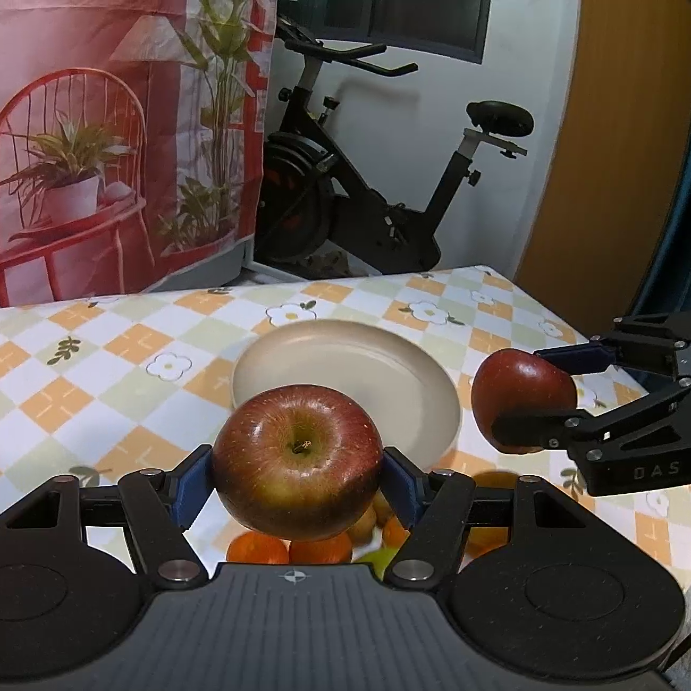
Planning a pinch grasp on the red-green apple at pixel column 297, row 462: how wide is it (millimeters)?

58 mm

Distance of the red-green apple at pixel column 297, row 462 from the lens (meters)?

0.125 m

